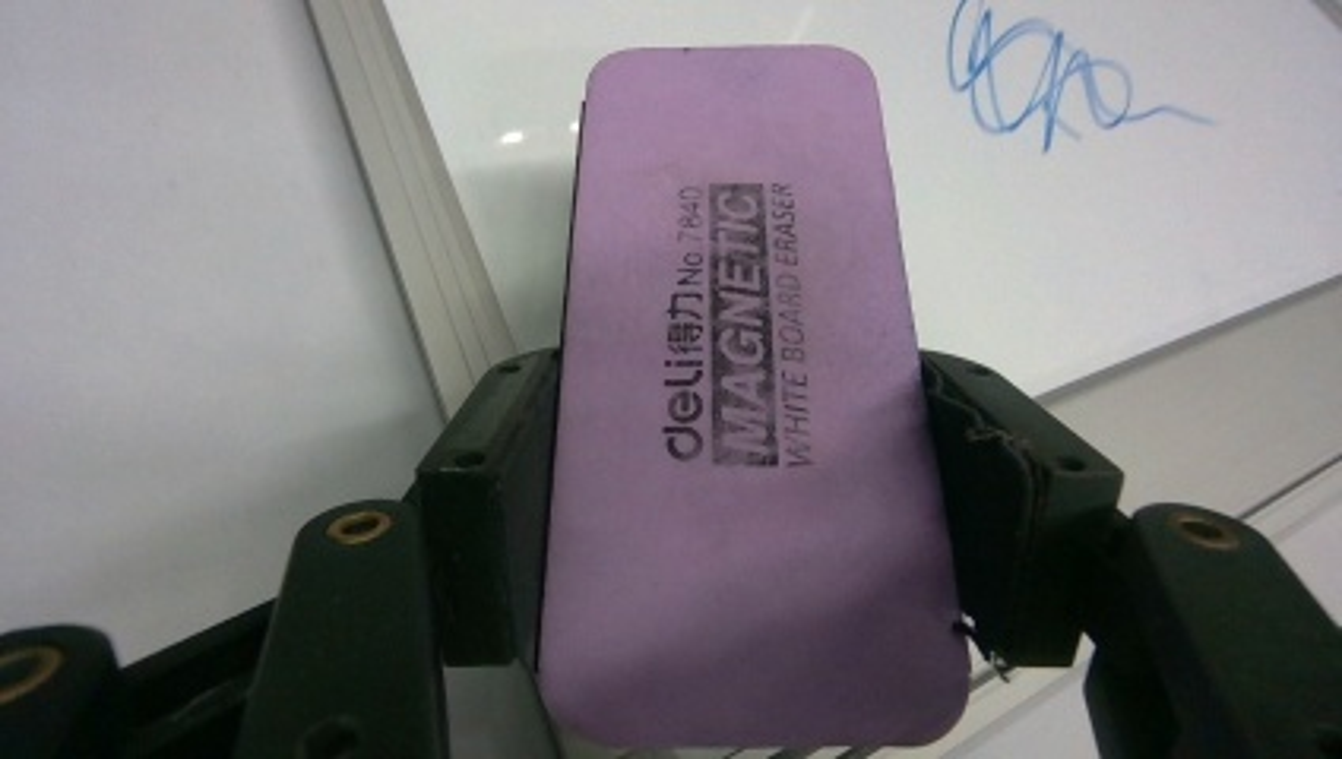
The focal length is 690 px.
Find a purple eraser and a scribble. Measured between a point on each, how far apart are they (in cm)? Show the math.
Purple eraser: at (751, 608), depth ≈ 8.1 cm
Scribble: at (1033, 39), depth ≈ 24.9 cm
Difference in the image plane ≈ 19.5 cm
Depth difference = 24.9 − 8.1 = 16.8 cm
Total distance = √(difference in the image plane² + depth difference²) = √(19.5² + 16.8²) = 25.7 cm
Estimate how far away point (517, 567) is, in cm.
7.6
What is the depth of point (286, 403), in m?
0.132
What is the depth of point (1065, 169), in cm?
22.1
